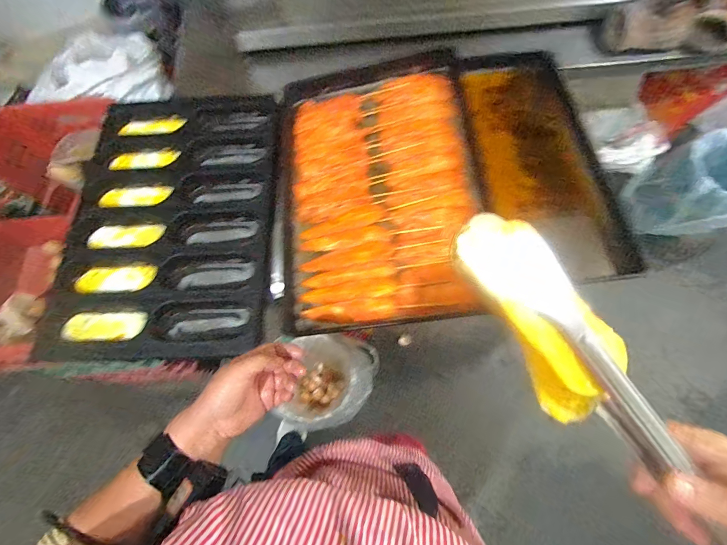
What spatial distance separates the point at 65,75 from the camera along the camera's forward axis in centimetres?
96.2

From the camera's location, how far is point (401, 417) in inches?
51.37

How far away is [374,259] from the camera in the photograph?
654 millimetres

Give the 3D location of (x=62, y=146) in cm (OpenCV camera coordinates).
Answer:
(-79.9, -33.4, 90.6)

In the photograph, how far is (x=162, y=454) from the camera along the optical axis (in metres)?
0.34

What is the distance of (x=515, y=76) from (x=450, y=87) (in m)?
0.24

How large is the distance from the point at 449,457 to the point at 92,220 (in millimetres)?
1295

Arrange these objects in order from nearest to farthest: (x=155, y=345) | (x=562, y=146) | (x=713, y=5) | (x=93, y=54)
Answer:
(x=155, y=345) < (x=562, y=146) < (x=713, y=5) < (x=93, y=54)

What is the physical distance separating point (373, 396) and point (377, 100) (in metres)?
1.02

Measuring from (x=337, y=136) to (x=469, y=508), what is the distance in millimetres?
1265

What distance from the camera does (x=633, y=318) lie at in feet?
4.82

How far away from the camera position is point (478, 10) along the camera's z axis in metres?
1.01

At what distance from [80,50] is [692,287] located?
7.884 feet

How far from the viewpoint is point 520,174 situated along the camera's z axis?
759 millimetres

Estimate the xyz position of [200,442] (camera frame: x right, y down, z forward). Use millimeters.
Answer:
(-170, 177, 354)

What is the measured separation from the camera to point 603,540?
111.7 cm

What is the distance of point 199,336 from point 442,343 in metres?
0.95

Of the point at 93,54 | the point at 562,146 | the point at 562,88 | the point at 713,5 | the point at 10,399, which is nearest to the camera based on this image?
the point at 562,146

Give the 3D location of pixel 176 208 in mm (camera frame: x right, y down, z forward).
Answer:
(-394, -135, 719)

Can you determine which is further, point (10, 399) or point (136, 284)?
point (10, 399)

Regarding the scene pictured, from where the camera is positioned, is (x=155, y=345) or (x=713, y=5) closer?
(x=155, y=345)

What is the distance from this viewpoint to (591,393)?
254mm

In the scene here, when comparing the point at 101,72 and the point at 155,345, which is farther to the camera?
the point at 101,72
